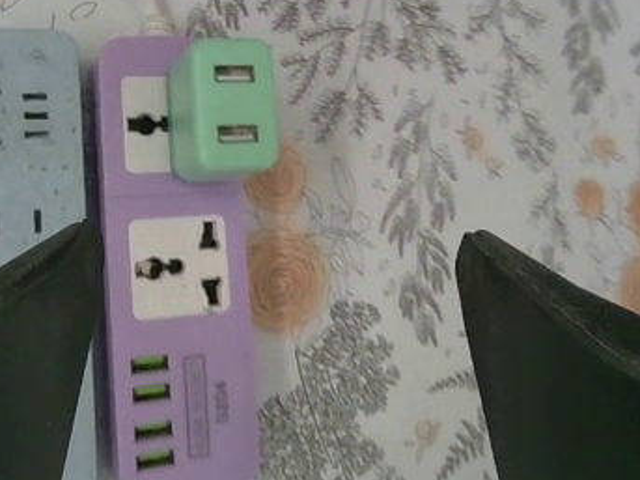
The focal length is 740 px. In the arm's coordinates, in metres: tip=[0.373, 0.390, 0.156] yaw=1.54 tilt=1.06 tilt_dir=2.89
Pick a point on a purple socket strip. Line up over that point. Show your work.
Purple socket strip: at (178, 297)
Where the gripper would land: (163, 252)
Gap right in the picture ~ 0.005 m
Gap up in the picture ~ -0.015 m
Picture right, in the arm's axes = (cos(yaw), sin(yaw)) = (cos(1.54), sin(1.54)) = (0.031, 1.000)
Picture up, in the arm's axes = (-sin(yaw), cos(yaw)) = (-1.000, 0.031)
Move = gap right * picture right + gap up * picture up = 0.005 * (0.031, 1.000) + (-0.015) * (-1.000, 0.031) = (0.015, 0.005) m
Target = tip + move = (0.373, 0.390) + (0.015, 0.005) = (0.388, 0.395) m
Length of the move = sqrt(0.015**2 + 0.005**2) = 0.016 m
Lined up before the move (within 0.02 m)? 0.016 < 0.02, so yes
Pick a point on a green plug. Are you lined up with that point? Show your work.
Green plug: at (222, 135)
Where the gripper would land: (163, 252)
Gap right in the picture ~ 0.007 m
Gap up in the picture ~ 0.034 m
Picture right, in the arm's axes = (cos(yaw), sin(yaw)) = (cos(1.54), sin(1.54)) = (0.031, 1.000)
Picture up, in the arm's axes = (-sin(yaw), cos(yaw)) = (-1.000, 0.031)
Move = gap right * picture right + gap up * picture up = 0.007 * (0.031, 1.000) + 0.034 * (-1.000, 0.031) = (-0.034, 0.008) m
Target = tip + move = (0.373, 0.390) + (-0.034, 0.008) = (0.339, 0.398) m
Length of the move = sqrt((-0.034)**2 + 0.008**2) = 0.035 m
Lined up (within 0.02 m)? 0.035 >= 0.02, so no
